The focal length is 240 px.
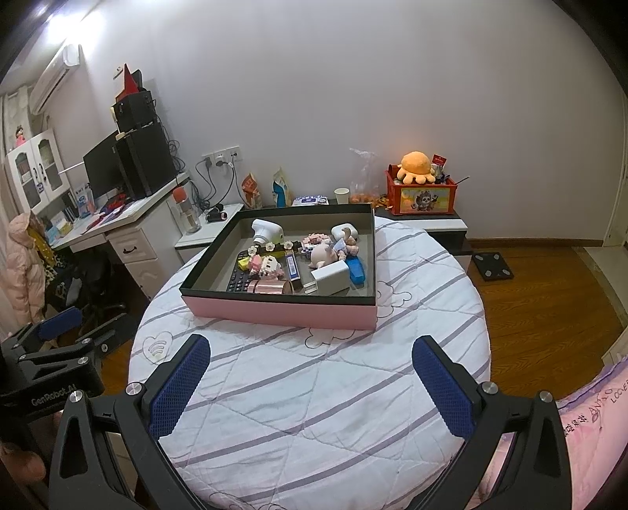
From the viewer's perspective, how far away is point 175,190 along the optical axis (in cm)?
105.2

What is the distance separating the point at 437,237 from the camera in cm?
101.5

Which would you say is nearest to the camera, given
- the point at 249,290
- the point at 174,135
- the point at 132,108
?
the point at 249,290

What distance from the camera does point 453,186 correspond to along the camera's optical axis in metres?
0.944

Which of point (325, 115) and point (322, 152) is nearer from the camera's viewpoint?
point (325, 115)

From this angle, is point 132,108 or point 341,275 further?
point 132,108

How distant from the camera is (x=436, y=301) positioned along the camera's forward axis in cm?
30.4

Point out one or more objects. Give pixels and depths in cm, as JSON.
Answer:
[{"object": "shallow pink box", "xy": [283, 309], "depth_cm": 30.0}, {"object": "quilted round table", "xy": [314, 392], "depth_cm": 24.2}]

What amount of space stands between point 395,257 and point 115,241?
1.294 m

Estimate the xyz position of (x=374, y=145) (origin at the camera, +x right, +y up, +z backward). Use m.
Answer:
(0.330, 0.633, -1.093)

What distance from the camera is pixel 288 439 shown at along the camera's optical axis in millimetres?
202

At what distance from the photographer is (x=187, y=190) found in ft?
4.170

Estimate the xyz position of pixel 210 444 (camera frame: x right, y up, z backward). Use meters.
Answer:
(-0.110, -0.194, -0.199)

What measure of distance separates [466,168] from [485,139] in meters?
0.227

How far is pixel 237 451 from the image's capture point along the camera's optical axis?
193mm

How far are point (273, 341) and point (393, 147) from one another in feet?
3.829

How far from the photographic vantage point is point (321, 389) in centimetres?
24.4

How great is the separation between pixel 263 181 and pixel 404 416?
131.5 centimetres
